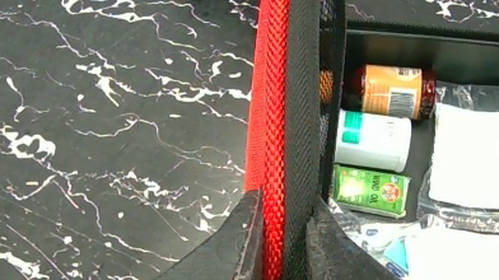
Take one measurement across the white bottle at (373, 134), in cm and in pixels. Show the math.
Real size ≈ 4.4 cm
Endpoints: (369, 168), (376, 115)
Size in the image = √((376 − 369)² + (168 − 115)²) = 53 px
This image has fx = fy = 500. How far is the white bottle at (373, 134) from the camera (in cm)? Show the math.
Distance from the camera = focal length × real size ÷ size in the image = 500 × 4.4 ÷ 53 = 41.5 cm
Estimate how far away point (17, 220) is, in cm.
43.4
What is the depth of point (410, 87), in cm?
41.8
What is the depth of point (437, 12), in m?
0.504
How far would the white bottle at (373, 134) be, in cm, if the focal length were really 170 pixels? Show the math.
Distance from the camera = focal length × real size ÷ size in the image = 170 × 4.4 ÷ 53 = 14.1 cm
